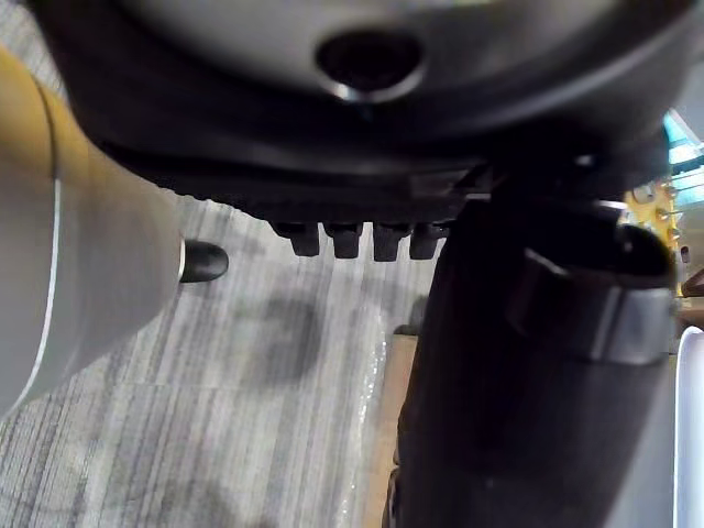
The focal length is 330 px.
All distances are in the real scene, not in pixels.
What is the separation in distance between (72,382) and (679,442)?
756 millimetres

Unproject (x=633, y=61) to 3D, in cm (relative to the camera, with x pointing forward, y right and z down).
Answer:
(3.9, 3.2, -2.7)

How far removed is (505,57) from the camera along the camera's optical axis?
0.040 m

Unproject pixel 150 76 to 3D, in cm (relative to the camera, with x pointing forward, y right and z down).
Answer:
(4.4, -2.9, -2.8)

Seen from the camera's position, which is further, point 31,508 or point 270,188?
point 31,508

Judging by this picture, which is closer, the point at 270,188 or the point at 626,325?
the point at 626,325

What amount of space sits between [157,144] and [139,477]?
656 millimetres

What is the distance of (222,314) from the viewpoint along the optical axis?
1.909 feet

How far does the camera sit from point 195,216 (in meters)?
0.570

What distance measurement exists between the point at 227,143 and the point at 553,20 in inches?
1.84

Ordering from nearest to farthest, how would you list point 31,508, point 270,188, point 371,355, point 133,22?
point 133,22
point 270,188
point 31,508
point 371,355

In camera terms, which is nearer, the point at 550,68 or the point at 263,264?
the point at 550,68

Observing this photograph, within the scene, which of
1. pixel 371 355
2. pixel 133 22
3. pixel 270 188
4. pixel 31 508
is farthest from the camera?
pixel 371 355

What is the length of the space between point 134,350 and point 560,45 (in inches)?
25.09

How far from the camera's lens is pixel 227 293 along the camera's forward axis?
1.928 ft

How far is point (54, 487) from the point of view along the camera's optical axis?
0.468m

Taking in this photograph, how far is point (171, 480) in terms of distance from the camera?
53.3cm

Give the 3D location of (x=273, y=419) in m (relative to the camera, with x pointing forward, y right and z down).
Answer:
(0.613, -0.173, 0.260)

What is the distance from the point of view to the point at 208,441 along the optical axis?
1.842ft

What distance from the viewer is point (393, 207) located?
71mm

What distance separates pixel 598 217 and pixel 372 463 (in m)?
0.767

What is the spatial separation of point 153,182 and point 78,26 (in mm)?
26

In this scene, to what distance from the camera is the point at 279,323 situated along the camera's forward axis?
62.9 centimetres
